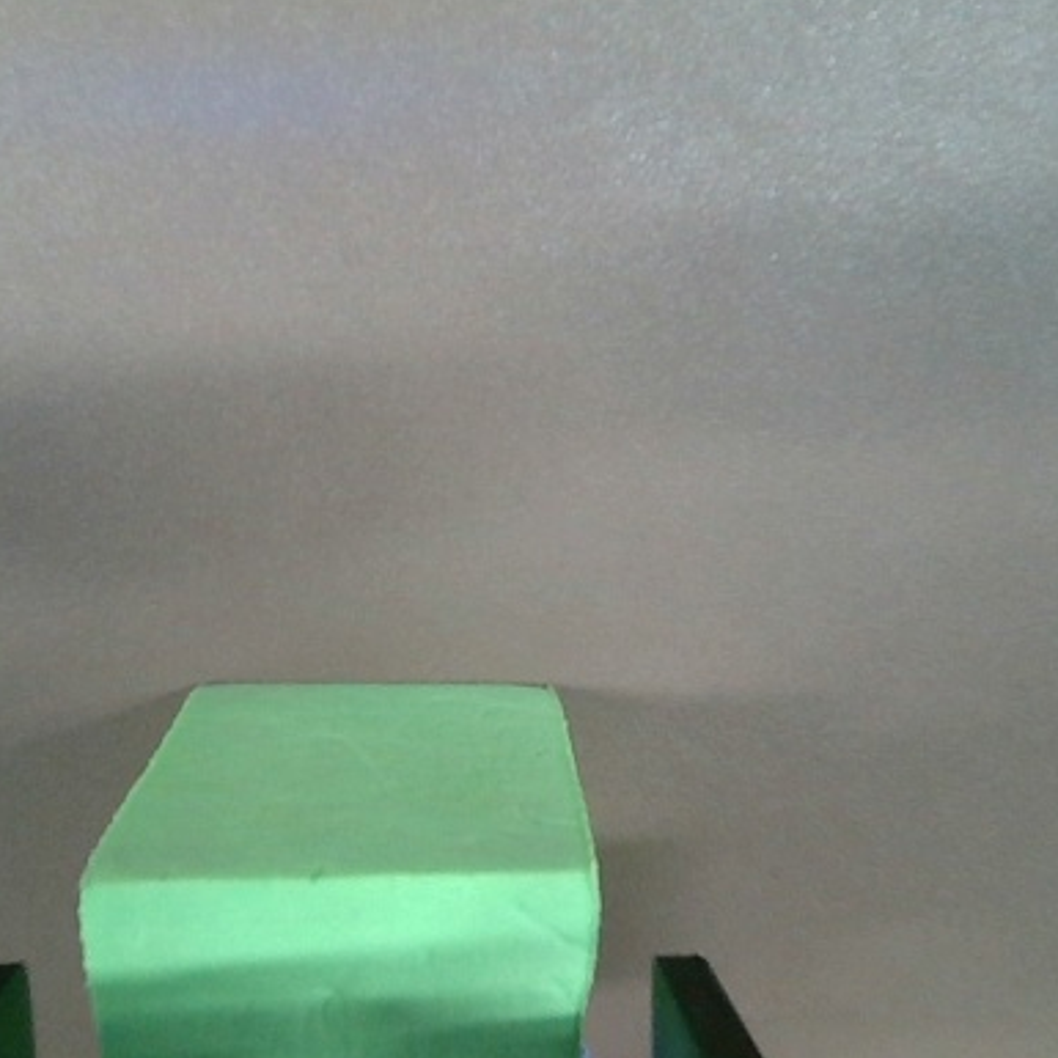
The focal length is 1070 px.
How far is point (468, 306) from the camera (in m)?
0.159
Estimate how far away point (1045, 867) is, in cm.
18.4
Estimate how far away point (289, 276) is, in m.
0.158
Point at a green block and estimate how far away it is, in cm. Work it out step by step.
Position in the image: (339, 897)
Edges: (86, 963), (592, 963)
Apparent span = 592 - 86 = 506 px
Actual span: about 5.5 cm
Depth = focal length * actual span / apparent span = 1070 * 5.5 / 506 = 11.6 cm
